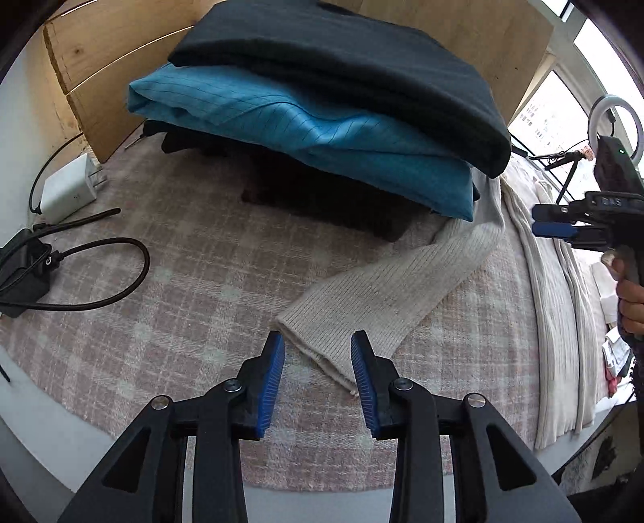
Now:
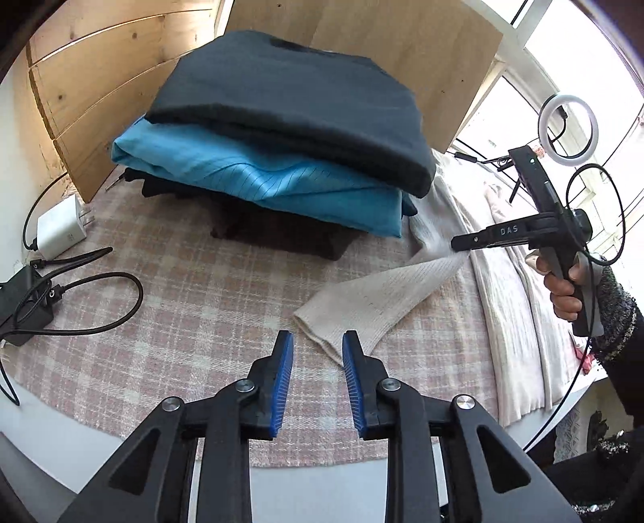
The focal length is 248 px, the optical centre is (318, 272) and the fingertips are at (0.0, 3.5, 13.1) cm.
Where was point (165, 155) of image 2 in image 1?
[187, 93]
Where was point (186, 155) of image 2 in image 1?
[213, 91]
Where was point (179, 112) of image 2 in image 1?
[208, 48]
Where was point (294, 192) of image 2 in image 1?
[352, 145]
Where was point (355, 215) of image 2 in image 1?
[421, 186]
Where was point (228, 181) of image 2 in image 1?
[267, 122]
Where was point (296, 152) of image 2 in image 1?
[355, 103]
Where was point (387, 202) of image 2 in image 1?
[457, 176]
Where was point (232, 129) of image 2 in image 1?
[275, 68]
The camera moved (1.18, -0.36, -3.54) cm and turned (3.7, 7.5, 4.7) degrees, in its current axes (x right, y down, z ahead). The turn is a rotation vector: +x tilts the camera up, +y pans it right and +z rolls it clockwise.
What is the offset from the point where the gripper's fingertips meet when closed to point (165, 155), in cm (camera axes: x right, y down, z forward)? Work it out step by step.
Same point in image 1: (187, 93)
Lens distortion: too large to triangulate
Depth by eye ~ 11.8 cm
Right of the camera ~ -9.4 cm
Down from the camera ~ -7.1 cm
From the fingertips = (right, down, depth) - fingertips = (-9.4, -7.1, 11.8) - (0.0, 3.5, 13.1) = (-9.4, -10.6, -1.3) cm
Would closing now pinch that exact spot? no
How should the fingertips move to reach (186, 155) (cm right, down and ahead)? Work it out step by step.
Same point in image 1: (213, 91)
Lens distortion: too large to triangulate
Depth by eye ~ 11.9 cm
Right of the camera ~ -7.8 cm
Down from the camera ~ -6.9 cm
From the fingertips = (right, down, depth) - fingertips = (-7.8, -6.9, 11.9) - (0.0, 3.5, 13.1) = (-7.8, -10.4, -1.2) cm
Would closing now pinch that exact spot? no
